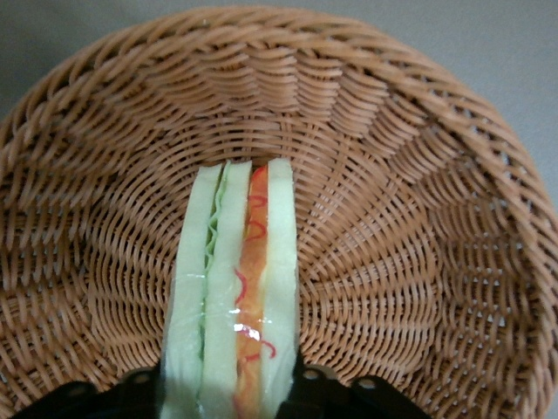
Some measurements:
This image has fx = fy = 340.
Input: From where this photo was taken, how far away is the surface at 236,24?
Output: 0.131 metres
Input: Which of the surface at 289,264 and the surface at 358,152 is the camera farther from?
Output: the surface at 358,152
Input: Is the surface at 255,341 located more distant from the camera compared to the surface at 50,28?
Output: no
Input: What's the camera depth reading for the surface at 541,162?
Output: 0.185 metres
